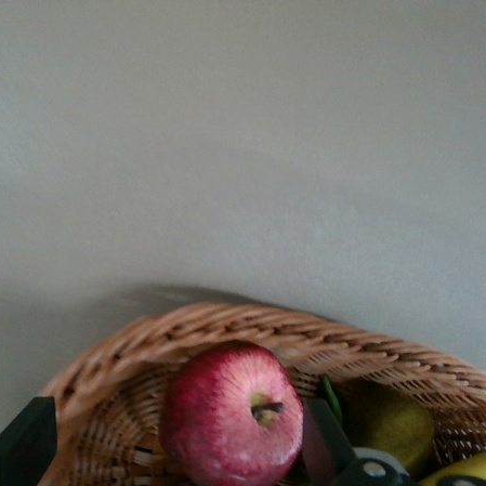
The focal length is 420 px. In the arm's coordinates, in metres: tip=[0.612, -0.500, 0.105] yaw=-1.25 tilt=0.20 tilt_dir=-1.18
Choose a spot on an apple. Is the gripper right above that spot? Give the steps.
Apple: at (230, 418)
Going straight down, the gripper lands at: (167, 386)
Offset right in the image ≈ 0.026 m
Offset up in the image ≈ -0.011 m
Image right, in the arm's axes = (cos(yaw), sin(yaw)) = (cos(-1.25), sin(-1.25)) = (0.315, -0.949)
Image up, in the arm's axes = (-sin(yaw), cos(yaw)) = (0.949, 0.315)
Move = offset right * image right + offset up * image up = 0.026 * (0.315, -0.949) + (-0.011) * (0.949, 0.315) = (-0.002, -0.028) m
Goal = tip + move = (0.612, -0.500) + (-0.002, -0.028) = (0.610, -0.528) m
Length of the move = sqrt((-0.002)^2 + (-0.028)^2) = 0.028 m
Lined up (within 0.02 m)? 0.028 >= 0.02, so no
